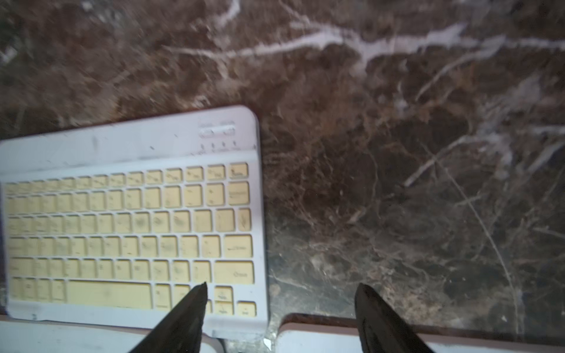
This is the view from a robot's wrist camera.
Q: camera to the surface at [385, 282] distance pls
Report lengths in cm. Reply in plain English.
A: Depth: 12.4 centimeters.
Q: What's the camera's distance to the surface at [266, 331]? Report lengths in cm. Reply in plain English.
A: 13.8 centimeters, roughly.
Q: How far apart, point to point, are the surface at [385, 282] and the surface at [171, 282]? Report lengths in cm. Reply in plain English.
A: Around 14.4 centimeters.
